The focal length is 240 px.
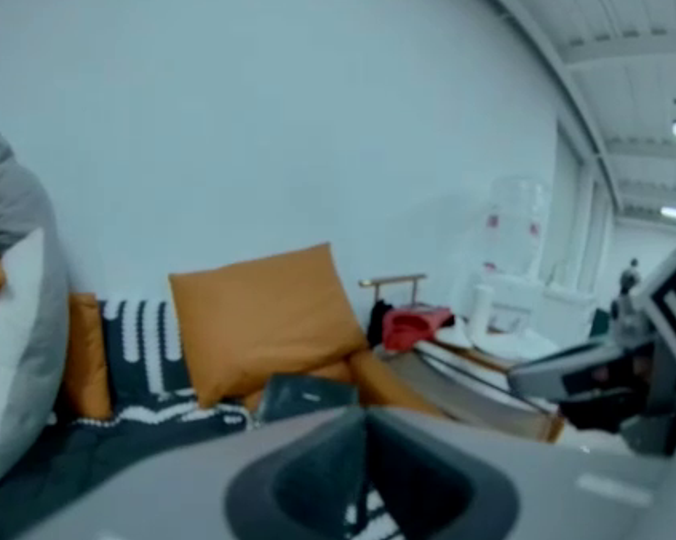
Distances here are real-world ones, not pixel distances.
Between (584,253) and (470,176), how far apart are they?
3155 millimetres

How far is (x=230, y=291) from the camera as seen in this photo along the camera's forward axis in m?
0.64

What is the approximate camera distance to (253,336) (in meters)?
0.61

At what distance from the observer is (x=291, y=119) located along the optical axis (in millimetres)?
743

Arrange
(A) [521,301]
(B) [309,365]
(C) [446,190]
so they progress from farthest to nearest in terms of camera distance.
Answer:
(C) [446,190]
(A) [521,301]
(B) [309,365]

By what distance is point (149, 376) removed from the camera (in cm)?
58.9

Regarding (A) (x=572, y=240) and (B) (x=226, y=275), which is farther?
(A) (x=572, y=240)

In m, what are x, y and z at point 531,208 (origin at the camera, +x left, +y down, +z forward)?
(-0.839, -0.290, 0.860)

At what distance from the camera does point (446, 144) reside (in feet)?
3.36

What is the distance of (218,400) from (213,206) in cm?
55.2

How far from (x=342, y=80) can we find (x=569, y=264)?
365.3 centimetres

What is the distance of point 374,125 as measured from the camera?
86.4 centimetres

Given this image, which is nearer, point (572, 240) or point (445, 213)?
point (445, 213)

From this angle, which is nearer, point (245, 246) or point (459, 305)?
point (245, 246)

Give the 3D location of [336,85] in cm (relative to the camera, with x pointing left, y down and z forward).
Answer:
(1.8, -67.8, 77.8)

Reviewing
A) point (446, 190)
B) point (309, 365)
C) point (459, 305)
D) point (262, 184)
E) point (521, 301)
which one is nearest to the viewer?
point (309, 365)

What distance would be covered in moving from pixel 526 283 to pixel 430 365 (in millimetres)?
559

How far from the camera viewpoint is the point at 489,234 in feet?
3.21

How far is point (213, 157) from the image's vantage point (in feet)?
2.20

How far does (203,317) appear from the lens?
0.59 m

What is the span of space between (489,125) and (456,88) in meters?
0.32

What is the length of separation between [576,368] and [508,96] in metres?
1.87

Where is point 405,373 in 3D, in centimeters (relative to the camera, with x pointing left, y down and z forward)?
(-26.1, 40.6, 86.9)
